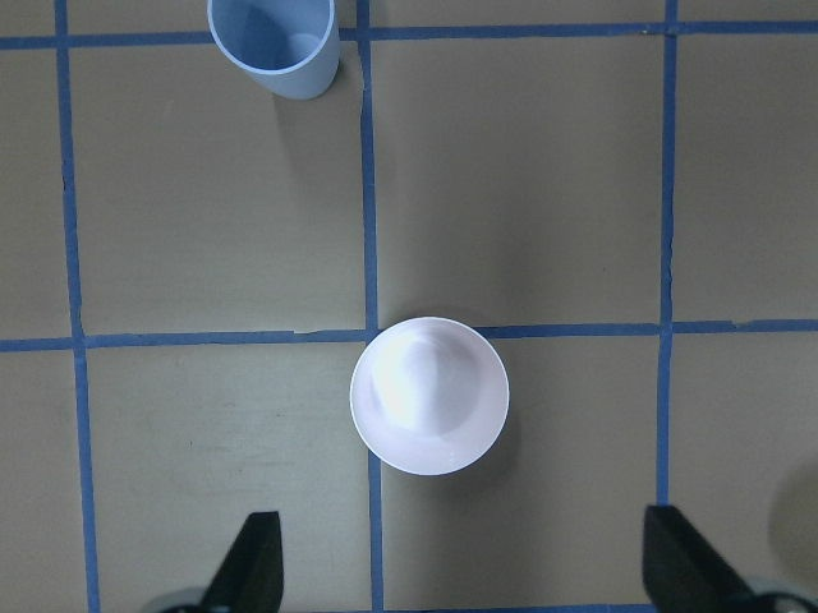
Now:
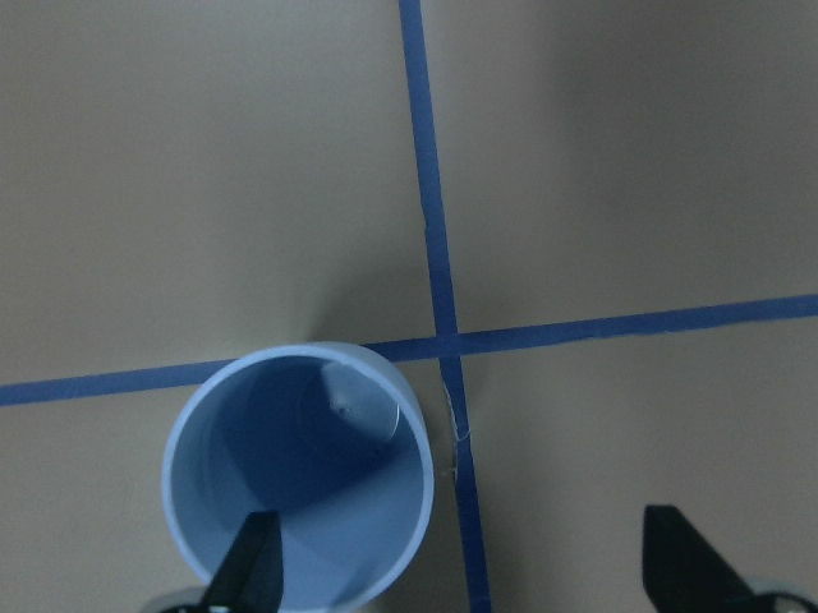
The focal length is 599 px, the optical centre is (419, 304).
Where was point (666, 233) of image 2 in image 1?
out of view
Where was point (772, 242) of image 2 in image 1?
out of view
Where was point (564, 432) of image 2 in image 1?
[427, 70]
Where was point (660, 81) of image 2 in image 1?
out of view
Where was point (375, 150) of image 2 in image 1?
out of view
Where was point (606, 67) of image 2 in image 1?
out of view
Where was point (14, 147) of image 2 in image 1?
out of view
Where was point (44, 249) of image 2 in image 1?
out of view
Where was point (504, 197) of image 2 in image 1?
out of view
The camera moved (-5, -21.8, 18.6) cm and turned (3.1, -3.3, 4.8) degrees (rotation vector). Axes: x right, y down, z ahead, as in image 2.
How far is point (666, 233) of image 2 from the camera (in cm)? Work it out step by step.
In image 1: out of view, so can't triangulate
Depth by eye ≈ 27.8 cm
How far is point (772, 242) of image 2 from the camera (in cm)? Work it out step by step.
In image 1: out of view, so can't triangulate
Depth by eye ≈ 27.8 cm
